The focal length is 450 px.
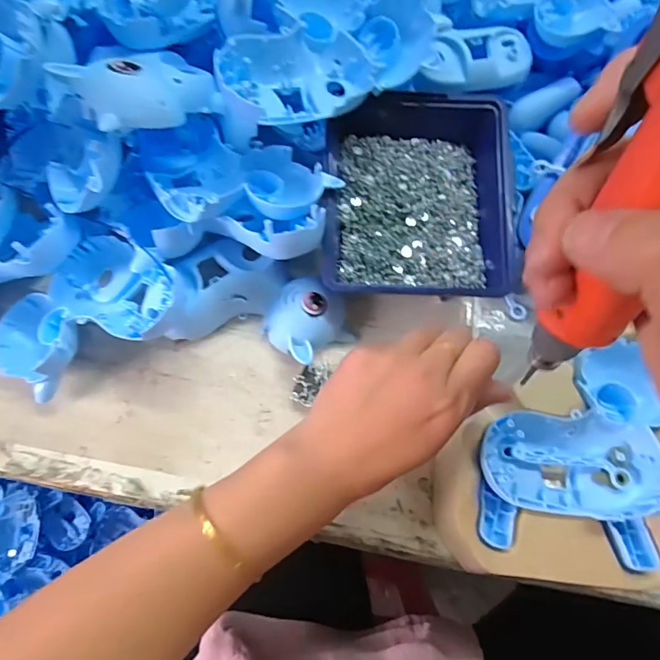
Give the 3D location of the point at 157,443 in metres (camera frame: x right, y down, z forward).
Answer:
(-0.129, 0.085, 0.337)

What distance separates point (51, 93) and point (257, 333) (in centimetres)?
21.9

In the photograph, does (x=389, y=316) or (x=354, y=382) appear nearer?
(x=354, y=382)

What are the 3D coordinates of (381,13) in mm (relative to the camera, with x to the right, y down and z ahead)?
(41, -252, 357)

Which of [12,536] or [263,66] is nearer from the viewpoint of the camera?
[263,66]

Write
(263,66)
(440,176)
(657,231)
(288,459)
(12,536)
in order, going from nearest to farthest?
(657,231) → (288,459) → (263,66) → (440,176) → (12,536)

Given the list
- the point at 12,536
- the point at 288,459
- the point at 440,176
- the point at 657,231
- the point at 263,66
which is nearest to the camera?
the point at 657,231

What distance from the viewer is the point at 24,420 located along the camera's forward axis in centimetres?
34.0

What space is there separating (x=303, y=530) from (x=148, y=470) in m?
0.16

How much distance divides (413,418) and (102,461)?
23.9 cm

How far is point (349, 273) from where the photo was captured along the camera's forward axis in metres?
0.35

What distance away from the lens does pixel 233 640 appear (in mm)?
359

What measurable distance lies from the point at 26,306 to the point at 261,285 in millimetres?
183

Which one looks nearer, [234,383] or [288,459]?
[288,459]

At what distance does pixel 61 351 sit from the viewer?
32.1 centimetres

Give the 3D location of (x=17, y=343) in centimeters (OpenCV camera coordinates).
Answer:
(-23.6, 1.0, 33.9)

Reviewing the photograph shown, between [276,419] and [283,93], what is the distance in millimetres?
245

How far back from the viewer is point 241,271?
1.165 feet

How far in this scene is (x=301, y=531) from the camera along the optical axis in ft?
0.75

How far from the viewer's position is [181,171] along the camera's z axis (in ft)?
1.20

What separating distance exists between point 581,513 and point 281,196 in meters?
0.30

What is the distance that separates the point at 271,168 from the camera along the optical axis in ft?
1.16

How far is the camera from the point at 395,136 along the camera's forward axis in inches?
15.17
